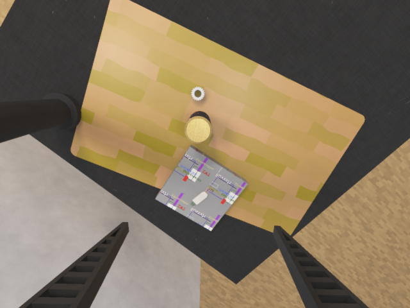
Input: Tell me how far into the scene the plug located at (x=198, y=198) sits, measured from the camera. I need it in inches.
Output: 21.1 in
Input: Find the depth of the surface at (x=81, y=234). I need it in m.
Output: 0.636 m
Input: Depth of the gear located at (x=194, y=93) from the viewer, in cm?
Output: 47.4 cm
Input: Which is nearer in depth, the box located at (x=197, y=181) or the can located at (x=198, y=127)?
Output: the can
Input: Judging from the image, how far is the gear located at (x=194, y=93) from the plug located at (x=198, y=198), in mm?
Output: 265 mm
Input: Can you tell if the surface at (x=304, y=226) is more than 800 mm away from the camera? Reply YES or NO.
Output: NO
